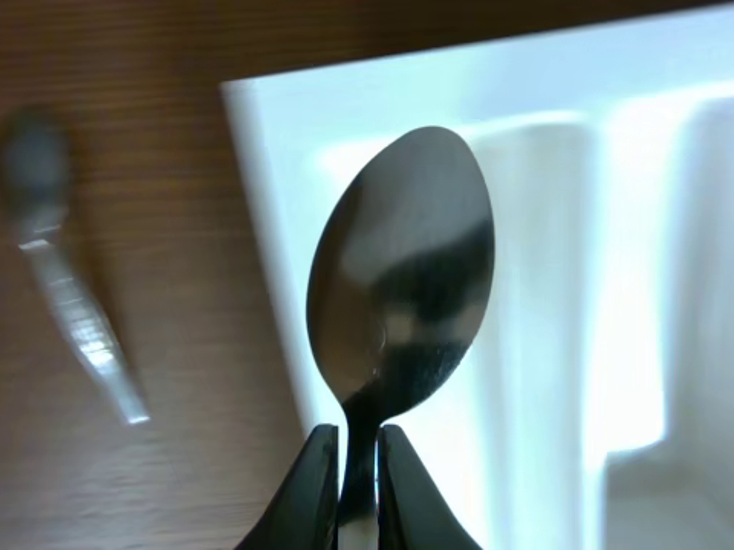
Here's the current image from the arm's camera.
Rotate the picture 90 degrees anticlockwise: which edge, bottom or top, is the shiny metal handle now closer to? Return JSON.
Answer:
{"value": "bottom"}
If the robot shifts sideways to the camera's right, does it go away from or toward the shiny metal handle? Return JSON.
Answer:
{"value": "away from"}
